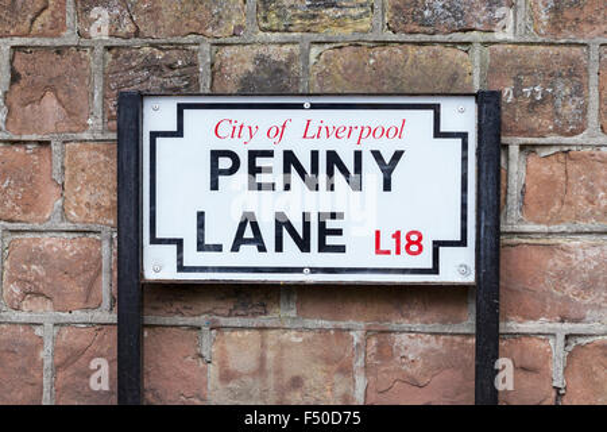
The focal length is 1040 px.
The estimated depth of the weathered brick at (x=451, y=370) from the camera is 2.35 m.
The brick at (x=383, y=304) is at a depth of 2.35 m.
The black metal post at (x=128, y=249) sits 2.28 m from the camera.
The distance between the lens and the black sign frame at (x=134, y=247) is 2.28 m.
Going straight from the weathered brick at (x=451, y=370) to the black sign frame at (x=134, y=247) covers 0.76 m.
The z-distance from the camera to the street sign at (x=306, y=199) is 2.29 m.
